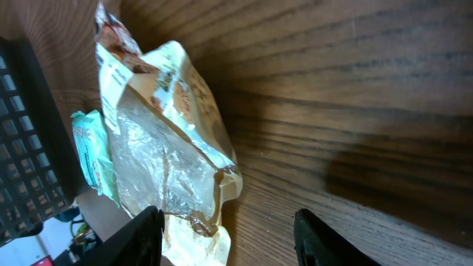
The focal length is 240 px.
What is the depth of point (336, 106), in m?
0.088
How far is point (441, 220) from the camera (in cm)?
7.7
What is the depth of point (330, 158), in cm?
9.7
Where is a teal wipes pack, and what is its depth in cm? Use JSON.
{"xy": [91, 137], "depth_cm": 26.9}
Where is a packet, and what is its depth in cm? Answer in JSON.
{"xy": [178, 174], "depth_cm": 13.2}
